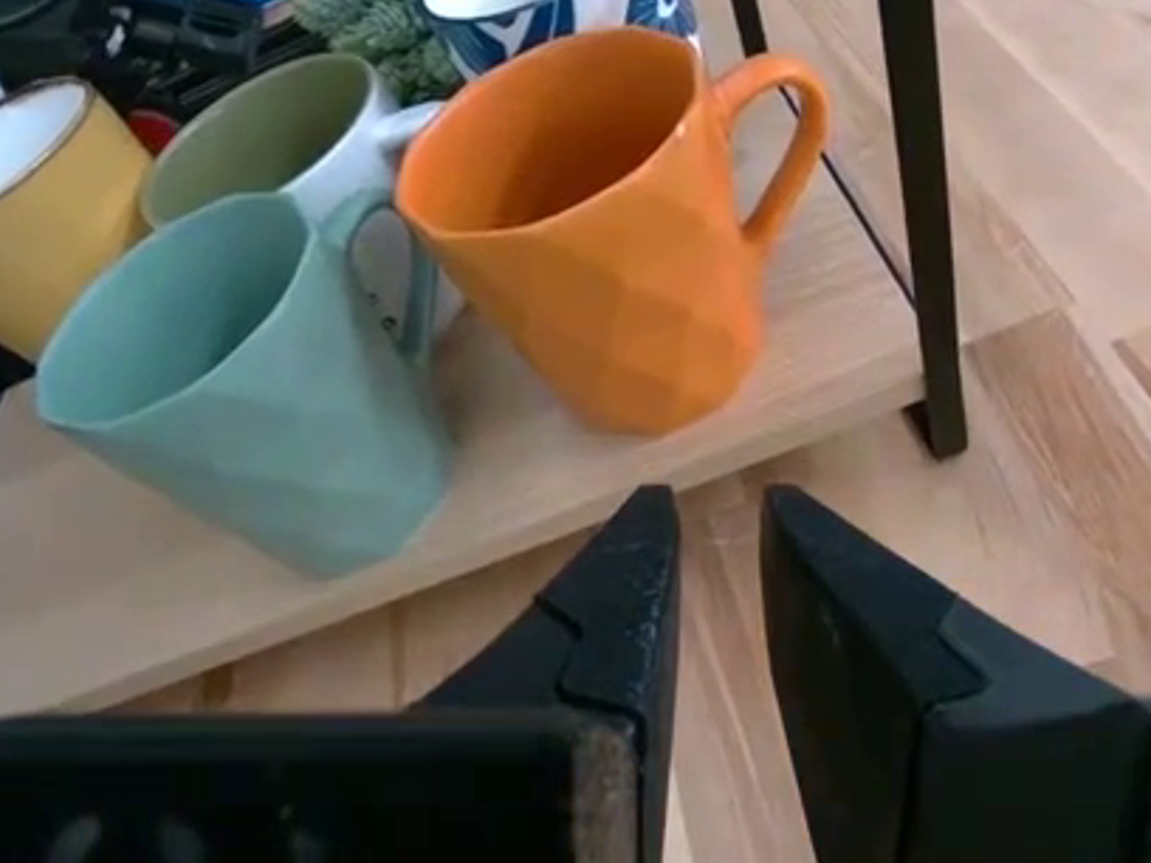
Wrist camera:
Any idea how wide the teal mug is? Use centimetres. 11.3 cm
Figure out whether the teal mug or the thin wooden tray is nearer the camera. The teal mug
